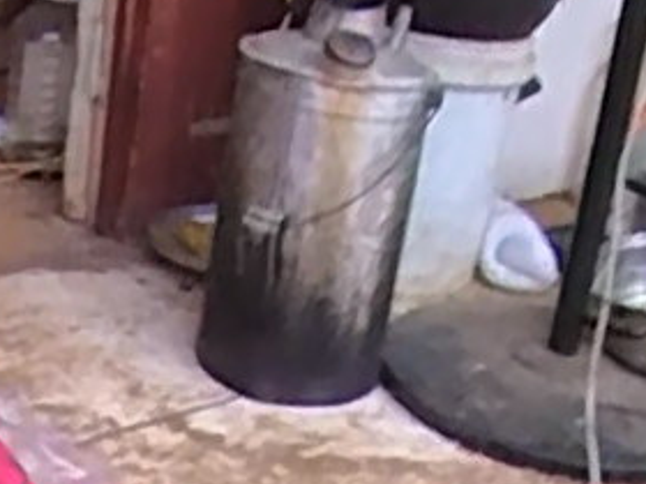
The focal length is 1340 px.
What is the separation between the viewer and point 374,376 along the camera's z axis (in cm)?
143.7

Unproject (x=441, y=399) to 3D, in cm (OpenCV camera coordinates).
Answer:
(12.6, 16.8, 143.6)

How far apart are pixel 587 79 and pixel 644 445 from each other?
476 mm

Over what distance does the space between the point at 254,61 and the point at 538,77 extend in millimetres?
580

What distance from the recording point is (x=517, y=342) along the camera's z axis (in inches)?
60.40

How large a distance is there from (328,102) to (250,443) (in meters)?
0.35

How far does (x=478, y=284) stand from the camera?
1.76m

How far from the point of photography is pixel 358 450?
1.38 metres

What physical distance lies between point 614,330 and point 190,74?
1.880 ft

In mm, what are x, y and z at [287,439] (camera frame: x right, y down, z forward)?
(-36, 198, 1356)

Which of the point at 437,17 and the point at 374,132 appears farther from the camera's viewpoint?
the point at 437,17

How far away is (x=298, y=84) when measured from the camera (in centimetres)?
127.3

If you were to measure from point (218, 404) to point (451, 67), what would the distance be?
46.9cm

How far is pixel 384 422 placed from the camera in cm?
142.3

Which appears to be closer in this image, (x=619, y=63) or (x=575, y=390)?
(x=619, y=63)

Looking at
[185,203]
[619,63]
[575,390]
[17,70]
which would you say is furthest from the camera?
[17,70]

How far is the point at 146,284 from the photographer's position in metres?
1.63

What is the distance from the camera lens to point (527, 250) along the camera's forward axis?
171.5 cm

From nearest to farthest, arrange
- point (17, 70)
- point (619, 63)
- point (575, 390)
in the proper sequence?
1. point (619, 63)
2. point (575, 390)
3. point (17, 70)

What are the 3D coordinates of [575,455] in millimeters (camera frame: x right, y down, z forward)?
(256, 216, 1371)

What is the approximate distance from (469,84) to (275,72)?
0.31 meters

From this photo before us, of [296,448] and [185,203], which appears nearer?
[296,448]

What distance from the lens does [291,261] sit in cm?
131.3
